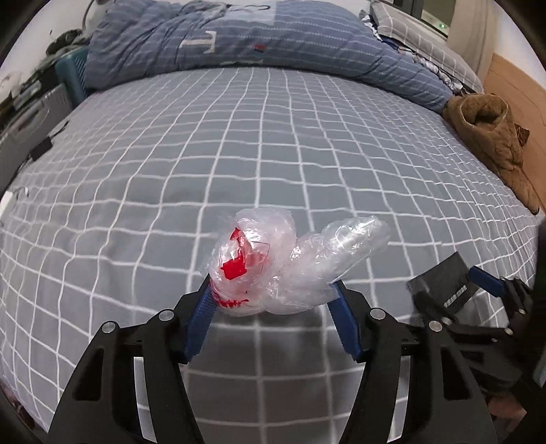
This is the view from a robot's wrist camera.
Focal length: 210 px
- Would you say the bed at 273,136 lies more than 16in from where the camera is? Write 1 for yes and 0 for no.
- 0
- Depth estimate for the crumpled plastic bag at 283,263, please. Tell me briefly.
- From the lens, the crumpled plastic bag at 283,263 is about 3.8in away.
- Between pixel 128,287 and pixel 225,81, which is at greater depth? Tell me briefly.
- Of pixel 128,287 and pixel 225,81, the camera is farther from pixel 225,81.
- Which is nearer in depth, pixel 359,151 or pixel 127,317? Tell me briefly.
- Of pixel 359,151 and pixel 127,317, the camera is closer to pixel 127,317.
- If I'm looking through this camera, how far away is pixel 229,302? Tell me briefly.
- The range from the camera to pixel 229,302 is 3.7in.
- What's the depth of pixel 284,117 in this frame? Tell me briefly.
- In camera coordinates, pixel 284,117 has a depth of 12.7in.
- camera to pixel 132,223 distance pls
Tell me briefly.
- Looking through the camera, pixel 132,223 is about 6.8in away.
